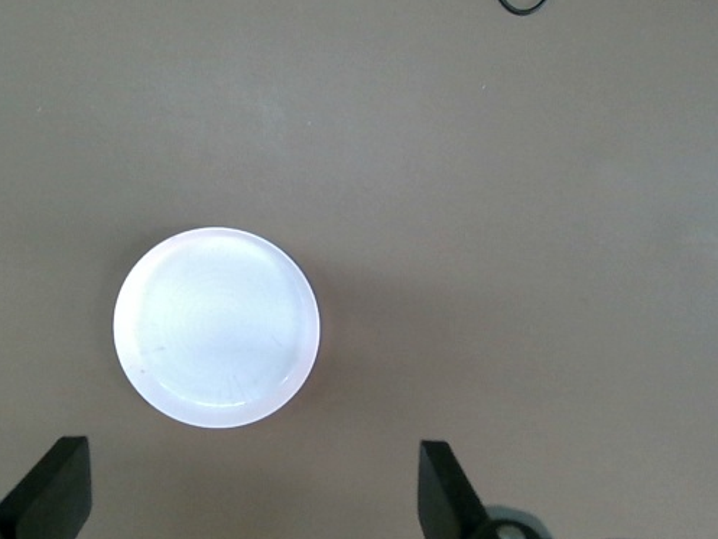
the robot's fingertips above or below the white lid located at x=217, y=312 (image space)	below
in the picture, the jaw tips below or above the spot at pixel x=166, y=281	below
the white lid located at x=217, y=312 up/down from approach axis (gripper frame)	down: 37 millimeters
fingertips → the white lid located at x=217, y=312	355 millimeters
